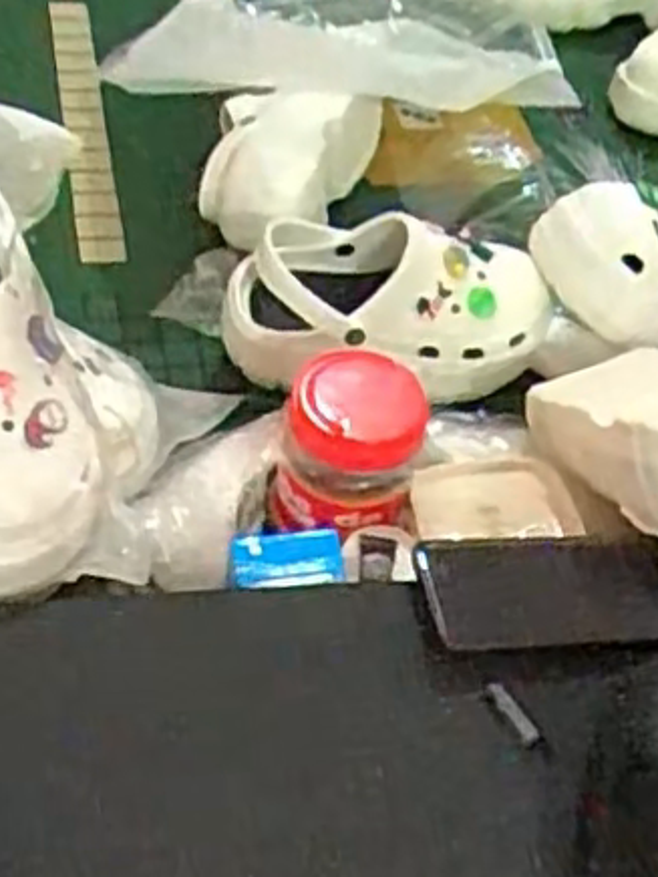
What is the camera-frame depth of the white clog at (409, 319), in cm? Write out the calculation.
Opposite edges: (224, 290), (550, 321)
True span across the view ≈ 24.6 cm
Span in the image = √((550 - 224)² + (321 - 290)²) = 327 px
Focal length ≈ 1170 px
Depth = focal length · true span / span in the image = 1170 · 24.6 / 327 = 88.0 cm
